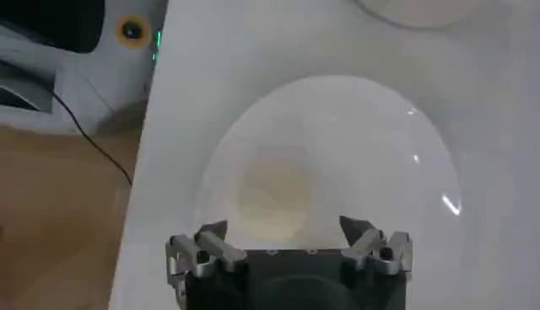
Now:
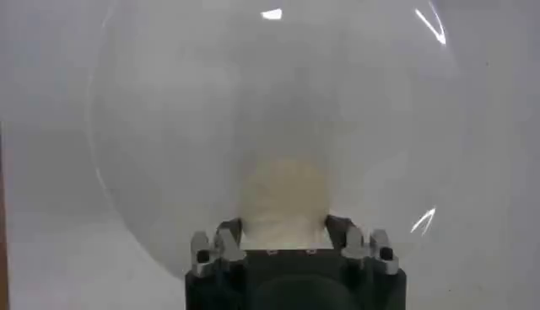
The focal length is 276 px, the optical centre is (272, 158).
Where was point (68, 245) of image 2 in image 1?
[155, 288]
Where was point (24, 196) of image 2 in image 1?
[135, 247]
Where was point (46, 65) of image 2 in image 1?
[171, 156]
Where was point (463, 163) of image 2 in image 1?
[459, 268]
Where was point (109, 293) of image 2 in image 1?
out of view
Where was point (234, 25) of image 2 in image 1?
[304, 145]
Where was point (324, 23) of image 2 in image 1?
[367, 150]
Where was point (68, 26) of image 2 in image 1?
[191, 131]
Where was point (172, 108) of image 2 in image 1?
[250, 198]
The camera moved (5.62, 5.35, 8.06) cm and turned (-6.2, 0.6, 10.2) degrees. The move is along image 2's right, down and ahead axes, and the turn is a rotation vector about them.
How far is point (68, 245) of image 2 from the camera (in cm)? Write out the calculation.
In image 1: (155, 288)
Lens distortion: small
Without the rotation = (155, 288) rotated by (6.2, -0.6, -10.2) degrees = (178, 271)
Parallax in x = 178 - 68 = 110 px
Pixels from centre = 178 - 272 = -94 px
Depth = (focal length * move right - pixels from centre * move ahead) / parallax = (276 * 5.62 - (-94) * 8.06) / 110 = (1551.12 - (-757.64)) / 110 = 2308.76 / 110 = 21.0 cm
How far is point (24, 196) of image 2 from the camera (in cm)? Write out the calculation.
In image 1: (135, 247)
Lens distortion: small
Without the rotation = (135, 247) rotated by (6.2, -0.6, -10.2) degrees = (151, 238)
Parallax in x = 151 - 24 = 127 px
Pixels from centre = 151 - 272 = -121 px
Depth = (focal length * move right - pixels from centre * move ahead) / parallax = (276 * 5.62 - (-121) * 8.06) / 127 = (1551.12 - (-975.26)) / 127 = 2526.38 / 127 = 19.9 cm
